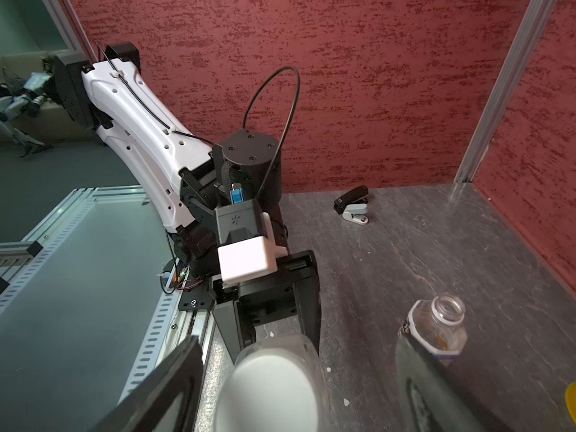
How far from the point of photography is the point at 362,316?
47.1cm

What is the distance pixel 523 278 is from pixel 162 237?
0.854 meters

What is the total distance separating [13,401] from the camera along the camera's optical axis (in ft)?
1.383

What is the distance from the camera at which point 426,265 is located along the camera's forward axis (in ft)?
1.759

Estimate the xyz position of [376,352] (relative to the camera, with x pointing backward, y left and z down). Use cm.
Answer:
(-42.4, -15.5, 22.2)

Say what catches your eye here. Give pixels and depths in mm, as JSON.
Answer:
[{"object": "white-labelled bottle", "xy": [437, 328], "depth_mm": 267}, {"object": "wide white cap", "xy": [268, 389], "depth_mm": 90}]

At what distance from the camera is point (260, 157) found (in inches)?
8.65

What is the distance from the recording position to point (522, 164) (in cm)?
58.4

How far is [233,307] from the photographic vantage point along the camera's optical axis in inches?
8.02

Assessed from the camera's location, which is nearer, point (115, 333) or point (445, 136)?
point (115, 333)

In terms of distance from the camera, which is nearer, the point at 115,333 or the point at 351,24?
the point at 115,333

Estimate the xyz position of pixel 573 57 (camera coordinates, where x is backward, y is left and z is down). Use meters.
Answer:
(-0.453, -0.565, -0.293)

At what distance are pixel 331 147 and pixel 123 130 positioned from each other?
1.712ft

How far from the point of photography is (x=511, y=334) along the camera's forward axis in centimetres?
42.4

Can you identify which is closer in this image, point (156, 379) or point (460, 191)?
point (156, 379)

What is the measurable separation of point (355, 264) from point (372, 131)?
36.8cm

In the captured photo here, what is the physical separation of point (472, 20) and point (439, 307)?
61.9 cm

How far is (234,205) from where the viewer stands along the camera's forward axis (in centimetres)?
15.9
